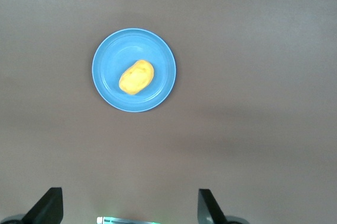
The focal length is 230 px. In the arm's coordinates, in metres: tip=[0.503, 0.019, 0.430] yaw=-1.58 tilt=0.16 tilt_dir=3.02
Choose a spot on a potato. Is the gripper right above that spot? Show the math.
Potato: pixel (137, 77)
Spot straight below the gripper: (144, 88)
Offset right in the picture ≈ -0.015 m
Offset up in the picture ≈ 0.033 m
Picture right, in the arm's axes = (cos(yaw), sin(yaw)) = (cos(-1.58), sin(-1.58)) = (-0.009, -1.000)
Picture up, in the arm's axes = (-sin(yaw), cos(yaw)) = (1.000, -0.009)
Move = offset right × picture right + offset up × picture up = -0.015 × (-0.009, -1.000) + 0.033 × (1.000, -0.009) = (0.033, 0.015) m
New position = tip + move = (0.503, 0.019) + (0.033, 0.015) = (0.536, 0.034) m
Distance to move = √(0.033² + 0.015²) = 0.036 m
Lined up (within 0.02 m)? 0.036 ≥ 0.02, so no
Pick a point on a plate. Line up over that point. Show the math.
Plate: pixel (108, 67)
Spot straight below the gripper: (144, 88)
Offset right in the picture ≈ -0.088 m
Offset up in the picture ≈ 0.053 m
Picture right, in the arm's axes = (cos(yaw), sin(yaw)) = (cos(-1.58), sin(-1.58)) = (-0.009, -1.000)
Picture up, in the arm's axes = (-sin(yaw), cos(yaw)) = (1.000, -0.009)
Move = offset right × picture right + offset up × picture up = -0.088 × (-0.009, -1.000) + 0.053 × (1.000, -0.009) = (0.054, 0.088) m
New position = tip + move = (0.503, 0.019) + (0.054, 0.088) = (0.557, 0.107) m
Distance to move = √(0.054² + 0.088²) = 0.103 m
Already lined up (within 0.02 m)? 0.103 ≥ 0.02, so no
